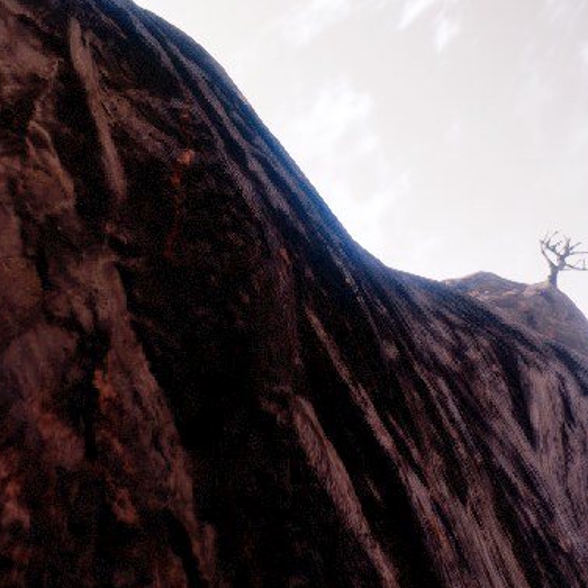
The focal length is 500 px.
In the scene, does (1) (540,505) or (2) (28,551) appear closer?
(2) (28,551)

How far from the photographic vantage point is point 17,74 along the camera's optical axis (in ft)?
2.68

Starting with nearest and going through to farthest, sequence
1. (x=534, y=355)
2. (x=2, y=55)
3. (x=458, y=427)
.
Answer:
(x=2, y=55) < (x=458, y=427) < (x=534, y=355)

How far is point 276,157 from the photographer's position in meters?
2.37

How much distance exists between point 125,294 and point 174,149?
20.0 inches

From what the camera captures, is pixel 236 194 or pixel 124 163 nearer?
pixel 124 163

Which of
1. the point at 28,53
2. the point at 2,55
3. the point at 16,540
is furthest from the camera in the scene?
the point at 28,53

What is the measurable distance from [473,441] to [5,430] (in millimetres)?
3281

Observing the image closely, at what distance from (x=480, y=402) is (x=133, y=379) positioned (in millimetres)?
5007

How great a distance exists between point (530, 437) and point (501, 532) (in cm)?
570

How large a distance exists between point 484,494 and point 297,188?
185 cm

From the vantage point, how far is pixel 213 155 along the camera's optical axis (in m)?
1.37

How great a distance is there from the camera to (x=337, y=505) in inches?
42.6

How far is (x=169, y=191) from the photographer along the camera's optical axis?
108 centimetres

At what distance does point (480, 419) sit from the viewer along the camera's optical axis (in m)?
4.64

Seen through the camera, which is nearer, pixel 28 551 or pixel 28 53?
pixel 28 551

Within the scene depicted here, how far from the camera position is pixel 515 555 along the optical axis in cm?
284

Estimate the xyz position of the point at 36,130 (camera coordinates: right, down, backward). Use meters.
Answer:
(-0.44, -0.28, -0.80)

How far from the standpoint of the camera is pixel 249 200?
1404mm

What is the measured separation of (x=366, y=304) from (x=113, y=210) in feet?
5.26

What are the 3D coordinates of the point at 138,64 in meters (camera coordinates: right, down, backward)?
(-0.43, -0.64, -1.28)

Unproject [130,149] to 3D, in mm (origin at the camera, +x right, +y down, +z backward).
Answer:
(-355, -316, -1025)

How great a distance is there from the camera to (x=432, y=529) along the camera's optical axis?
153cm
